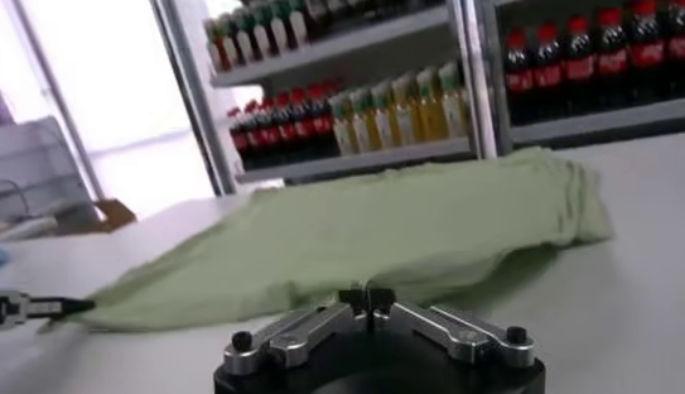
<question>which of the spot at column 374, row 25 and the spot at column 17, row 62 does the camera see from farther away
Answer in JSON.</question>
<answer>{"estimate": "spot at column 17, row 62"}</answer>
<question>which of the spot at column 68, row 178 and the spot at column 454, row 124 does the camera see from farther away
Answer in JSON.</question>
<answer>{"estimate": "spot at column 68, row 178"}</answer>
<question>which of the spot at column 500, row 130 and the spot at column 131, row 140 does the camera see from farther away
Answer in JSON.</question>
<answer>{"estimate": "spot at column 131, row 140"}</answer>
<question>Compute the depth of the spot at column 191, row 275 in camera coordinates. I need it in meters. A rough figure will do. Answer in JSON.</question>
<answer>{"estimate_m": 0.5}</answer>
